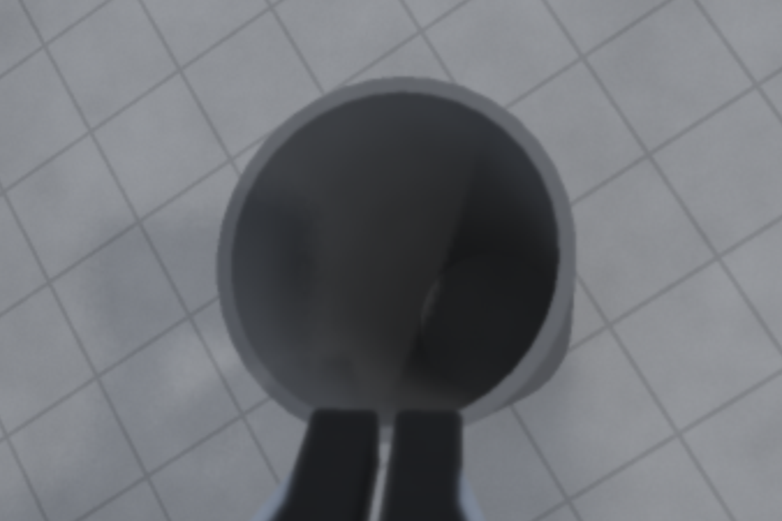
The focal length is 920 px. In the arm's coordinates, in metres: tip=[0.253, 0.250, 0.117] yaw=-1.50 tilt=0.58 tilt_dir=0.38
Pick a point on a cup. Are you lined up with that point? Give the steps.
Cup: pixel (399, 255)
Spot straight below the gripper: (546, 435)
Offset right in the picture: about -0.036 m
Offset up in the picture: about 0.048 m
Picture right, in the arm's axes = (cos(yaw), sin(yaw)) = (cos(-1.50), sin(-1.50)) = (0.071, -0.997)
Picture up, in the arm's axes = (-sin(yaw), cos(yaw)) = (0.997, 0.071)
Move = offset right * picture right + offset up * picture up = -0.036 * (0.071, -0.997) + 0.048 * (0.997, 0.071) = (0.045, 0.039) m
New position = tip + move = (0.253, 0.250) + (0.045, 0.039) = (0.298, 0.289) m
Length of the move = sqrt(0.045^2 + 0.039^2) = 0.060 m
Lined up (within 0.02 m)? 0.060 >= 0.02, so no
